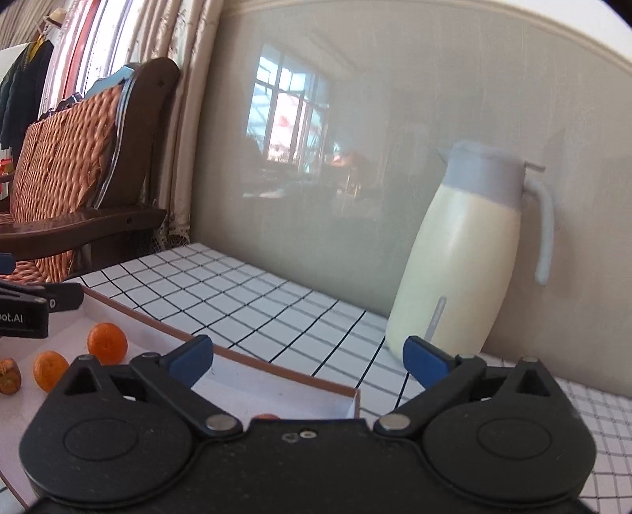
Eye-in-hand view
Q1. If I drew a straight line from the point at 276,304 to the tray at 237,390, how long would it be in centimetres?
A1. 19.2 centimetres

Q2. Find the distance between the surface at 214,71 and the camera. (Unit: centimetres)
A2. 53.7 centimetres

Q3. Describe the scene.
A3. A cream jug with a grey top and handle stands on a surface with a white grid pattern, beside a shallow box holding orange fruits and a brown, nut-like item. Black gripper fingers with blue pads are in the foreground. Behind are a padded wooden chair, curtains and a glossy wall reflecting a window.

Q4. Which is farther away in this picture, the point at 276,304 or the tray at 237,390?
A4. the point at 276,304

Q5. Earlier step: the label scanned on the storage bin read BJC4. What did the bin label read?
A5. It read BJC4.

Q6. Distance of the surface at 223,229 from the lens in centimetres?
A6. 61.6 centimetres

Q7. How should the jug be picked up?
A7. Grip it firmly by its handle and keep it upright in case there is liquid inside.

